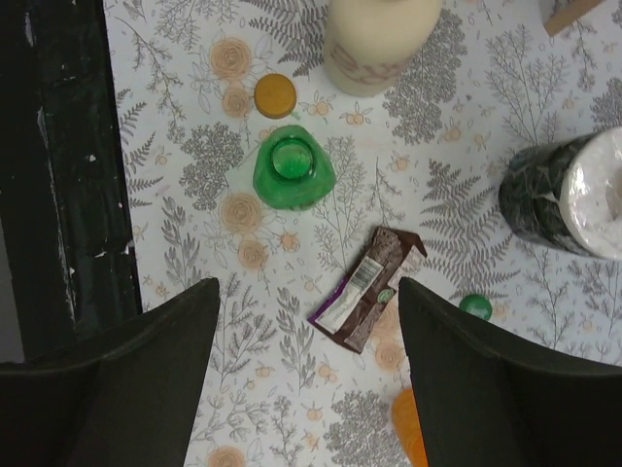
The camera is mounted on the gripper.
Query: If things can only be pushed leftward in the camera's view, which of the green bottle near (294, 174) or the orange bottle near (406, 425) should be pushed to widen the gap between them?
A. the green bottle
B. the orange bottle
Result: A. the green bottle
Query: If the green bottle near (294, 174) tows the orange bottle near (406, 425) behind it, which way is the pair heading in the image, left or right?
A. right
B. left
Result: B. left
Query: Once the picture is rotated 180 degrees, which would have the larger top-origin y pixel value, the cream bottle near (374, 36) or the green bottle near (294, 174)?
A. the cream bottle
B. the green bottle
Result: A. the cream bottle
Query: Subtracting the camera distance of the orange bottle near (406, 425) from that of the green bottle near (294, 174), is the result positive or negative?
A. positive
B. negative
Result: B. negative
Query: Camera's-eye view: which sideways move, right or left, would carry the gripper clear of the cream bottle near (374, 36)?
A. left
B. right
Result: A. left
